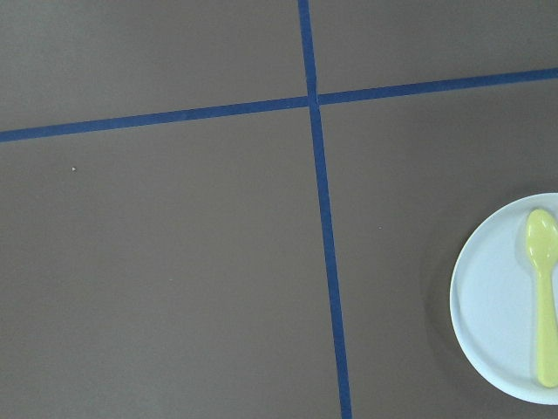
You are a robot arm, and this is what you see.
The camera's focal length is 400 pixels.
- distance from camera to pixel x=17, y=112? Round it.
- Roughly 39 cm.
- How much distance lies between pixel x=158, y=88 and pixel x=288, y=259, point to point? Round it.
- Roughly 20 cm in a straight line.
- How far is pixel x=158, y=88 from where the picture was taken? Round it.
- The depth is 39 cm.
